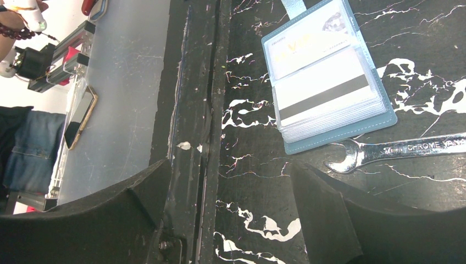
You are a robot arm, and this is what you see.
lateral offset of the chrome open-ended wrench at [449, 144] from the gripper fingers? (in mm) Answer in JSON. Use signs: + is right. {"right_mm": 168}
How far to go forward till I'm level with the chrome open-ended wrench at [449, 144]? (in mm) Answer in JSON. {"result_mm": 27}
